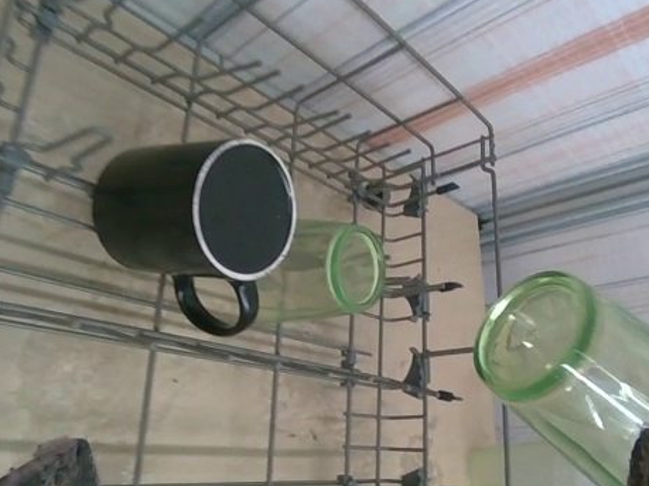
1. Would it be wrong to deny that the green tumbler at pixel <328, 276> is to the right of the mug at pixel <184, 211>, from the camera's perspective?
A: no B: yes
B
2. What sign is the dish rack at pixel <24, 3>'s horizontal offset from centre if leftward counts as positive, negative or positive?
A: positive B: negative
A
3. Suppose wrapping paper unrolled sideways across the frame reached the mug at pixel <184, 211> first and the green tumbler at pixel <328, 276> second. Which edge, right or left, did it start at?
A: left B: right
A
